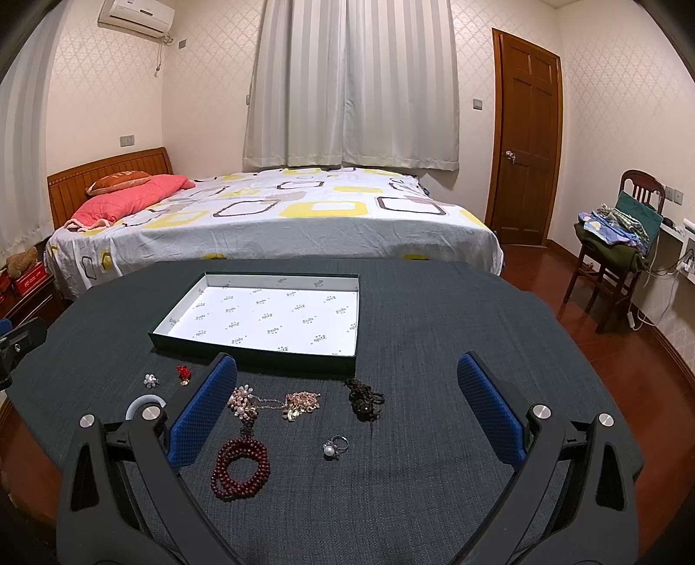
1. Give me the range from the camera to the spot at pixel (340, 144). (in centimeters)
~180.7 centimeters
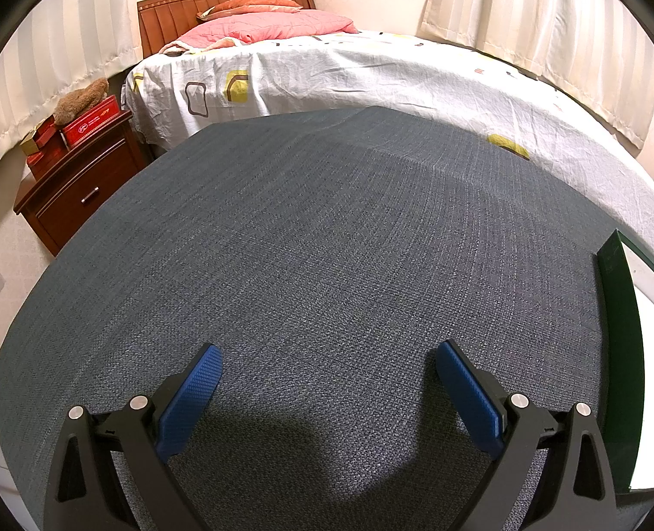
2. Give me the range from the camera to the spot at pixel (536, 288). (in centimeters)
~13.3 centimeters
